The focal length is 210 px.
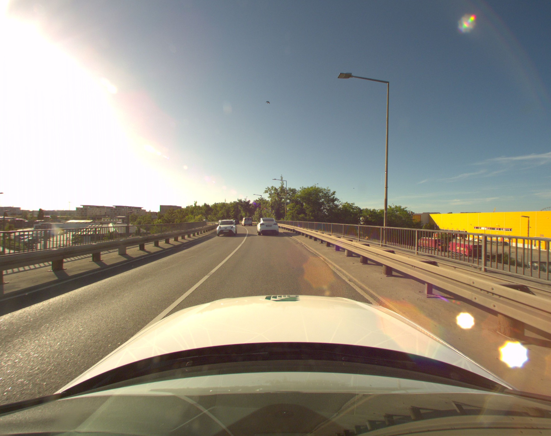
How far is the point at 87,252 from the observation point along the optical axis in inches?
264

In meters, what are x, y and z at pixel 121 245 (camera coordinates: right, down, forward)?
(-6.33, 1.13, 8.29)

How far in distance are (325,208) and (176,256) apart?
33651 millimetres

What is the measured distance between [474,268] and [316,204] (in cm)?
3269

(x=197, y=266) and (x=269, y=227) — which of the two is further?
(x=269, y=227)

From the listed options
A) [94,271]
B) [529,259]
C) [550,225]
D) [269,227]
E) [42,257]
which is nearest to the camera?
[529,259]

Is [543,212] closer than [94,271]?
No

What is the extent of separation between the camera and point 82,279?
18.2 feet

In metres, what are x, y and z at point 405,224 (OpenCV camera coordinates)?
(28.11, 1.65, 45.88)

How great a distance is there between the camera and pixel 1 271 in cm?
469

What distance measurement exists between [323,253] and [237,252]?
3.94 metres

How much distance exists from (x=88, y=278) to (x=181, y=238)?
10.4 m

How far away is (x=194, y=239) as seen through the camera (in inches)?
626

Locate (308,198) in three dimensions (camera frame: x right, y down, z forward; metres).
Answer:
(5.91, -3.64, 41.04)

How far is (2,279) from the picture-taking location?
4754 mm

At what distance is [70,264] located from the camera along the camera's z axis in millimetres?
6731

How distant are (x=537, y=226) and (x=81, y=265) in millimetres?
120128

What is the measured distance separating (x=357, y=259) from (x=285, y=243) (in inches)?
247

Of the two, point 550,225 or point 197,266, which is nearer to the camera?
point 197,266

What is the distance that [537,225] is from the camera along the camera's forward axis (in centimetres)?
7424

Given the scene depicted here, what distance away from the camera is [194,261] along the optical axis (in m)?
7.63

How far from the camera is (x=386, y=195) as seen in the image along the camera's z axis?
10591mm

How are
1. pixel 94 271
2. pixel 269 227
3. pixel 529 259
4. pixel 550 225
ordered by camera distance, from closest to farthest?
pixel 529 259, pixel 94 271, pixel 269 227, pixel 550 225
